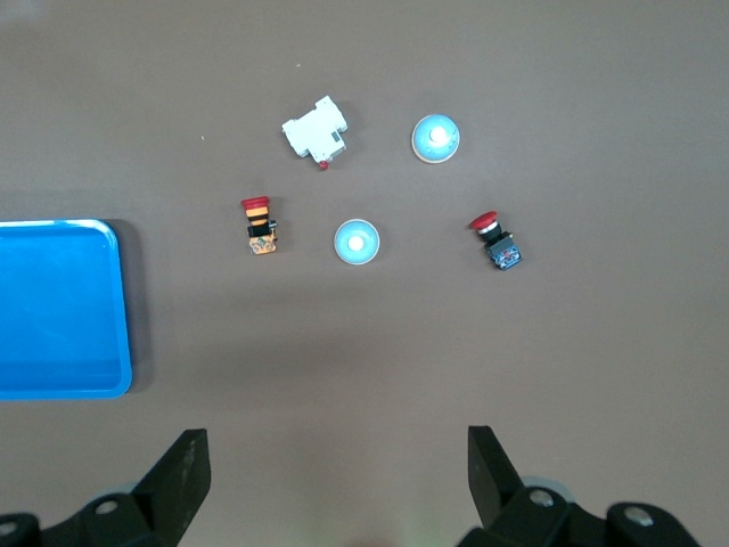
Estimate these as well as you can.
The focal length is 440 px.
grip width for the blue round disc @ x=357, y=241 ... 6 cm
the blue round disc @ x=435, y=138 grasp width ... 6 cm
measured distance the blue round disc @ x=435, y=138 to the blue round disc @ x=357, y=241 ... 17 cm
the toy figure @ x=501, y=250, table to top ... 3 cm
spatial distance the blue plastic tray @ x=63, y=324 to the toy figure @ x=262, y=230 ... 35 cm
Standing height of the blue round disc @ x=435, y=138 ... 4 cm
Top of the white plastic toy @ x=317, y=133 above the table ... 3 cm
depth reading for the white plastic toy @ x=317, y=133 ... 58 cm
